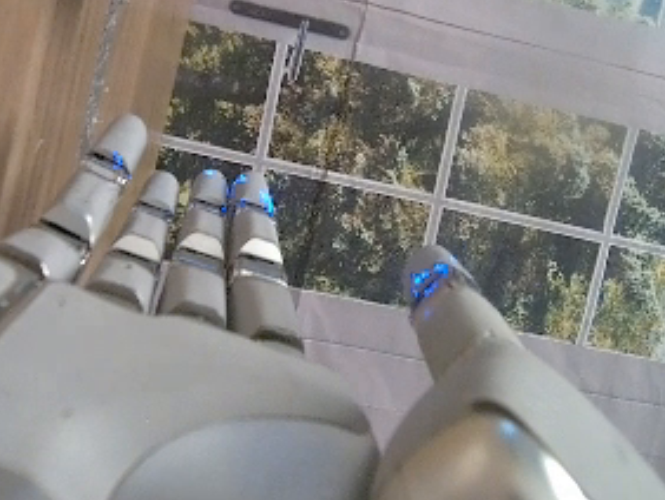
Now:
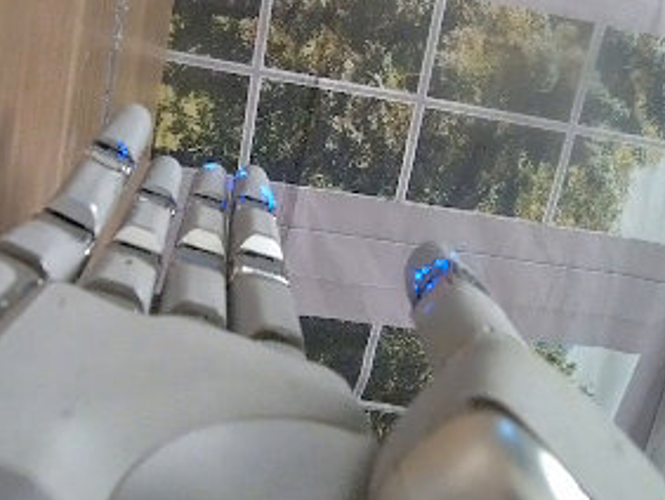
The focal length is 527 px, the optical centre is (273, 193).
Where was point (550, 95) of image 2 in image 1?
[581, 201]
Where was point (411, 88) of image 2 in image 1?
[428, 187]
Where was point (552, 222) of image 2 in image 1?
[588, 343]
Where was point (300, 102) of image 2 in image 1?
[306, 197]
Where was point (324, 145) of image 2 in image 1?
[330, 244]
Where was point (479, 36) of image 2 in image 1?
[502, 135]
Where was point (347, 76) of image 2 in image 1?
[358, 171]
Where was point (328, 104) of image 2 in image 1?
[337, 200]
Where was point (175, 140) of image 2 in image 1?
hidden
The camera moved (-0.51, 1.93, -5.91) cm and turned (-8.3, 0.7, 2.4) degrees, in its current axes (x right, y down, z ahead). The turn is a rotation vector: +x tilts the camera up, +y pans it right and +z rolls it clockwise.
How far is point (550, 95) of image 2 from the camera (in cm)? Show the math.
Same point in image 1: (581, 201)
Lens distortion: small, but non-square pixels can throw off triangulation
Depth by eye ≈ 63.7 cm
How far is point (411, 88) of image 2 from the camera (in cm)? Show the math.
Same point in image 1: (428, 187)
Lens distortion: small, but non-square pixels can throw off triangulation
Depth by eye ≈ 62.2 cm
